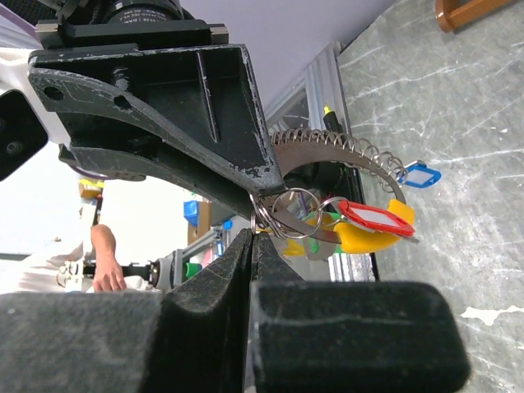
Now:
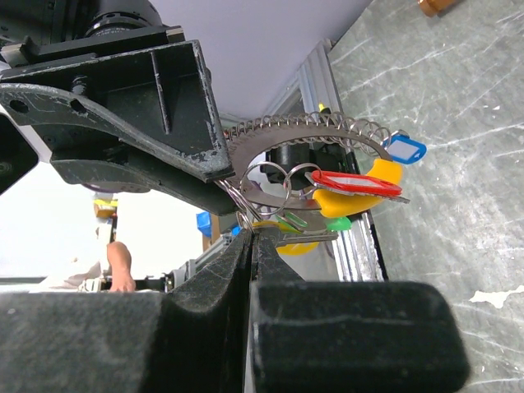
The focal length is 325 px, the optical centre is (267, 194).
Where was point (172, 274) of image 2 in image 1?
[158, 262]
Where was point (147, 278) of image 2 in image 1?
[132, 265]
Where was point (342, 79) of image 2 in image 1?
[350, 84]
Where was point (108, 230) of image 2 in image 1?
[92, 211]
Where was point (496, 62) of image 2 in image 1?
[508, 85]
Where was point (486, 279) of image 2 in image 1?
[479, 297]
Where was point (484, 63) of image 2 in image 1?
[496, 85]
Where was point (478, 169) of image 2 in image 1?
[480, 189]
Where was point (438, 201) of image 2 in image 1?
[438, 216]
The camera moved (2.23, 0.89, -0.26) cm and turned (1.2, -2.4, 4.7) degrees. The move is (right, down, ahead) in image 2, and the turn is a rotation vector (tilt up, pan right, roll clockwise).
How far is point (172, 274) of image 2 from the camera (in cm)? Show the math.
Same point in image 1: (158, 262)
Lens distortion: small
Corrected for the turn = (158, 262) rotated by (-1.2, 2.4, -4.7) degrees = (179, 276)
Shift in x = 179 - 172 = 7 px, too small to triangulate
Depth ≈ 112.9 cm
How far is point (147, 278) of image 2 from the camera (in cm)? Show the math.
Same point in image 1: (132, 265)
Lens distortion: small
Corrected for the turn = (132, 265) rotated by (-1.2, 2.4, -4.7) degrees = (153, 281)
Shift in x = 153 - 147 = 6 px, too small to triangulate
Depth ≈ 110.6 cm
